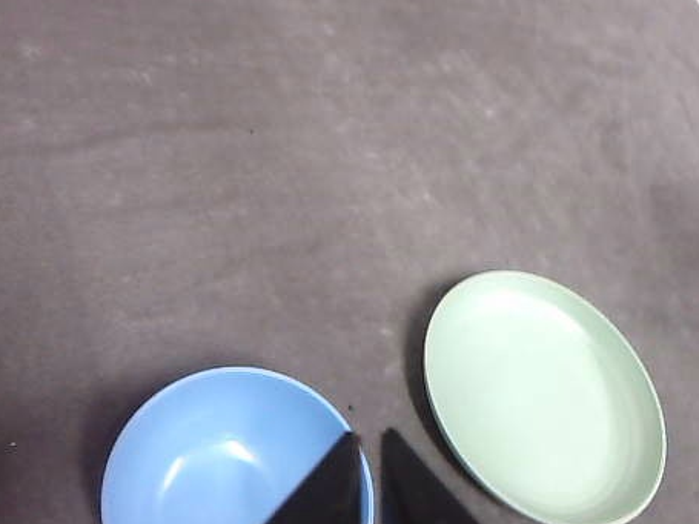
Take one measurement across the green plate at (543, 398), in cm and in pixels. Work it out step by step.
Physical span ≈ 19.9 cm
Opposite edges: (442, 299), (646, 503)
Apparent span = √((646 - 442)² + (503 - 299)²) = 288 px
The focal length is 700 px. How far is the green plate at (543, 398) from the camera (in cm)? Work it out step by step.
Depth = focal length × physical span / apparent span = 700 × 19.9 / 288 = 48.4 cm
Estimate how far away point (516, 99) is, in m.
0.738
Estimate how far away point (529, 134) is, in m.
0.711
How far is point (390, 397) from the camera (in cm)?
47.8
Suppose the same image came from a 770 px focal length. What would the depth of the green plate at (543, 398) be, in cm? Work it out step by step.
Depth = focal length × physical span / apparent span = 770 × 19.9 / 288 = 53.2 cm
